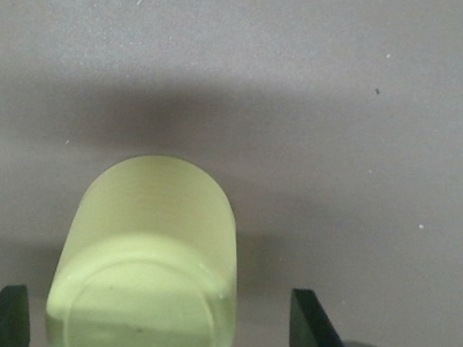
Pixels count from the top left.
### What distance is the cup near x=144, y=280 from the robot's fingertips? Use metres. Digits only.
0.043

